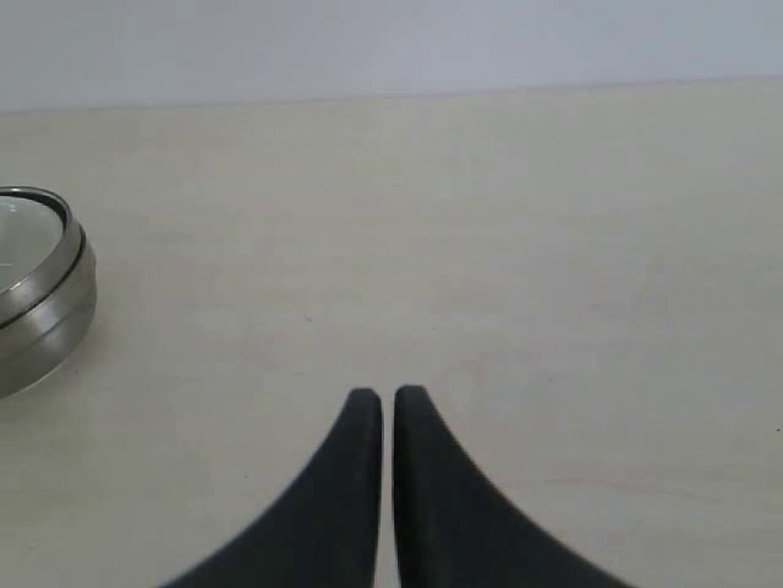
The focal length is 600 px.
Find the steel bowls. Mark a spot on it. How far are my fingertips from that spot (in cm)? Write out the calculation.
Where the fingertips would meet: pixel (387, 429), depth ≈ 12.0 cm
Steel bowls: pixel (49, 314), depth ≈ 33.1 cm
Forward = object depth - fingertip depth = 33.1 - 12.0 = 21.1 cm
Right of the fingertips ≈ -18.4 cm
Down from the fingertips ≈ -0.8 cm
Total distance = √(forward² + right² + down²) = √(21.1² + (-18.4)² + (-0.8)²) = 28.0 cm
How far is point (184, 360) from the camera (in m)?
0.36
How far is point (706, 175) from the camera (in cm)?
48.2
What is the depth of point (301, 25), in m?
0.62
